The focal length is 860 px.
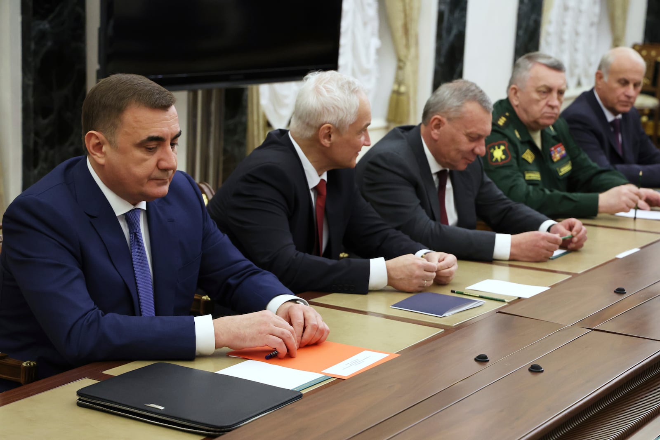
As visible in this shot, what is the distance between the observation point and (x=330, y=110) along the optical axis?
2.99 metres

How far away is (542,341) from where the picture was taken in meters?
2.24

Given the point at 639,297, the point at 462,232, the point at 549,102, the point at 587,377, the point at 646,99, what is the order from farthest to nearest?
1. the point at 646,99
2. the point at 549,102
3. the point at 462,232
4. the point at 639,297
5. the point at 587,377

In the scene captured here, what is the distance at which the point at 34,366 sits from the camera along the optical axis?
2061 mm

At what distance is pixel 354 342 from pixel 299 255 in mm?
653

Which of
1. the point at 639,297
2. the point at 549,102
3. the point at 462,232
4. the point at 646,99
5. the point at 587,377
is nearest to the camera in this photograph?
the point at 587,377

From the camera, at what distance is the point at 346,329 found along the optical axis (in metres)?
2.34

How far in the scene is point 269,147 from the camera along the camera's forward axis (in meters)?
3.09

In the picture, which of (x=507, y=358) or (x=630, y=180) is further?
(x=630, y=180)

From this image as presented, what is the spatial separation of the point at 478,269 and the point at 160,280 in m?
1.36

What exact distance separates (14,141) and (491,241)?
2.33 m

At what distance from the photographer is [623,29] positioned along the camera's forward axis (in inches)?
460

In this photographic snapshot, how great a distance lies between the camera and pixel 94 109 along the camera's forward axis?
2.09 metres

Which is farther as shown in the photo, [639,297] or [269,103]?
[269,103]

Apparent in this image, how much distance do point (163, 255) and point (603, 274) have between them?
1608 mm

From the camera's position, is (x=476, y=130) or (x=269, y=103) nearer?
(x=476, y=130)

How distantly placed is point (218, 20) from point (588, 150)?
7.57 ft

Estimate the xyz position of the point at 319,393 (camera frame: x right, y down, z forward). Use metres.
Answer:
(-0.02, 0.37, 1.82)

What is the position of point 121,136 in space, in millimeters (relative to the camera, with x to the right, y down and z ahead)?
(-505, -203, 2080)

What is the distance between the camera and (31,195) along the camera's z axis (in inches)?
81.4

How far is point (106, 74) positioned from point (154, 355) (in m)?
2.23

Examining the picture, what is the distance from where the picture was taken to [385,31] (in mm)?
7230

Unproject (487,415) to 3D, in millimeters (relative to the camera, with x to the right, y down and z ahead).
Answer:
(317, 394, 1725)
